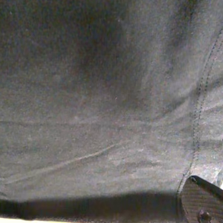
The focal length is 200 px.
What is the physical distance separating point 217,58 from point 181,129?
48 mm

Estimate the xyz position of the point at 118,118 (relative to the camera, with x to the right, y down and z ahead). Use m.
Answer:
(0.004, 0.005, 0.130)

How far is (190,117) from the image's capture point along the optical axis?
13.2 cm

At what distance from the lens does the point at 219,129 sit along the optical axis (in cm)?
14.0

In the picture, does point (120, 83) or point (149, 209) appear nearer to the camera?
point (120, 83)

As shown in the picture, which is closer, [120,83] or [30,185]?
[120,83]

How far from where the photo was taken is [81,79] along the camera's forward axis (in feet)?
0.378

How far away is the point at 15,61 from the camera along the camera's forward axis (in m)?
0.107

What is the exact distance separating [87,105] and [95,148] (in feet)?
0.110

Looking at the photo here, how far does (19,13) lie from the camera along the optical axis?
0.096 m

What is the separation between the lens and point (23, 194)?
16.2 centimetres

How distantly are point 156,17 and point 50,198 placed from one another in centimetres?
15.4

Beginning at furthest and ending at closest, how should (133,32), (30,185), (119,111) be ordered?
(30,185) > (119,111) > (133,32)

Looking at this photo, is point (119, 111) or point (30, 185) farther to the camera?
point (30, 185)

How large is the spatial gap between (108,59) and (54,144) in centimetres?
6.9

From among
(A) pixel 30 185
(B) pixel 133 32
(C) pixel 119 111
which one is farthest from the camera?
(A) pixel 30 185

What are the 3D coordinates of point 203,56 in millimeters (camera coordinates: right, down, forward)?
(48, -29, 112)

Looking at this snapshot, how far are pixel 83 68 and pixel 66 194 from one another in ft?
0.352

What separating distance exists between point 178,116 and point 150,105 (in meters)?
0.020

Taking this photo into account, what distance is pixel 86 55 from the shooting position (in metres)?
0.109

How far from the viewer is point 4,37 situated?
0.332ft

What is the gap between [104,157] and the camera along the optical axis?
0.478 ft

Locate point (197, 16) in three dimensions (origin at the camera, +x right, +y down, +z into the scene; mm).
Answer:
(41, -45, 101)
